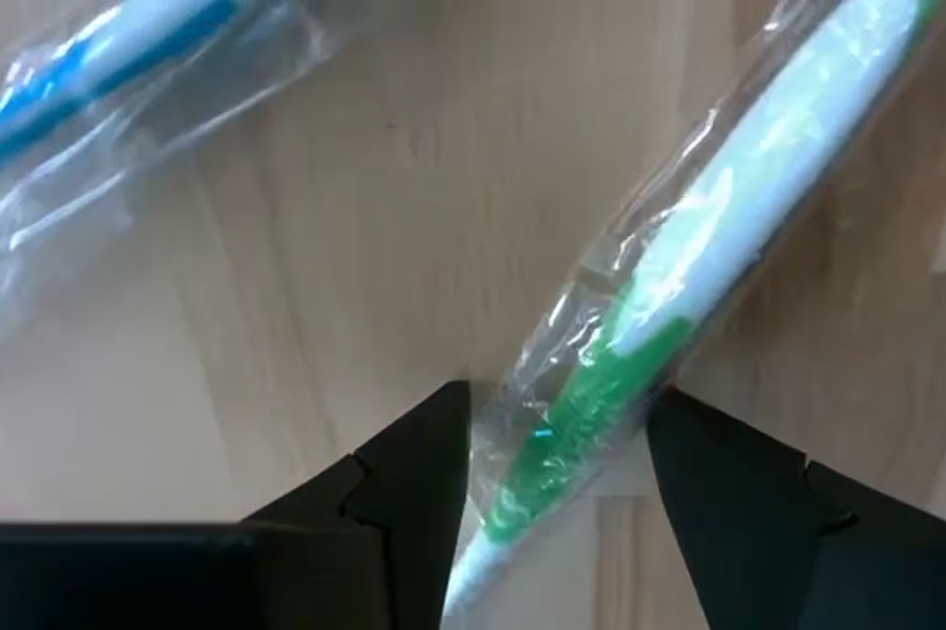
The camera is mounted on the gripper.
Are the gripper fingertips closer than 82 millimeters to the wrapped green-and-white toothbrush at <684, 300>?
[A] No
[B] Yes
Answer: B
